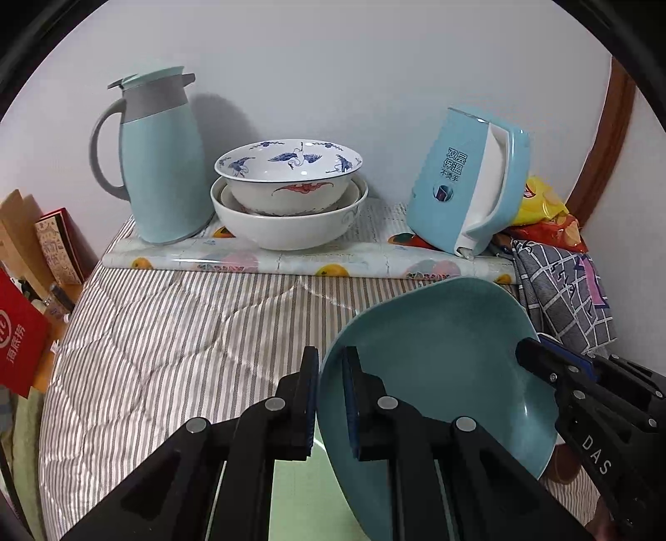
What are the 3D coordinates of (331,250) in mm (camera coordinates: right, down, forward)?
(3, -46, 303)

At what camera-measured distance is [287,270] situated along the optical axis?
28.2cm

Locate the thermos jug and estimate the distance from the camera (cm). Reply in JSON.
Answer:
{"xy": [160, 162], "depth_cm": 22.9}

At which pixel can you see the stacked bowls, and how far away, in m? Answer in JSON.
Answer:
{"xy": [287, 196], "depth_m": 0.236}

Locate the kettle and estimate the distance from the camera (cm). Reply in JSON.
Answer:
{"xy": [466, 183], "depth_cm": 26.1}

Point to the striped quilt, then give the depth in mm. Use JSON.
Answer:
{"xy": [167, 333], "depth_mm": 230}

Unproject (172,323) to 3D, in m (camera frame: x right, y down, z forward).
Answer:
(-0.169, 0.037, 0.238)

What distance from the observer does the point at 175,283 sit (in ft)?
0.892

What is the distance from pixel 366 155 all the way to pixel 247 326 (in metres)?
0.319

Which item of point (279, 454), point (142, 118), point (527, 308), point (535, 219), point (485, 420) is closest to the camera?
point (279, 454)

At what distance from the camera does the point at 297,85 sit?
280mm

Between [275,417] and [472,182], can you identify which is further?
[472,182]

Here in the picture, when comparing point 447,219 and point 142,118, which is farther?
point 447,219

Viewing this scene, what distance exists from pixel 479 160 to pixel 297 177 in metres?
0.255

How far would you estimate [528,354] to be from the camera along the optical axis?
11.4cm

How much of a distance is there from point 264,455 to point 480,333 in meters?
0.136

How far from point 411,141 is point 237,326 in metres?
0.375

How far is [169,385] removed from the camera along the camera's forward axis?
0.643 ft

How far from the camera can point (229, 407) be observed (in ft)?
0.638

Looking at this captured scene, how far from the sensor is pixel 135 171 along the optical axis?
0.721 feet

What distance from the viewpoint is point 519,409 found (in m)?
0.116
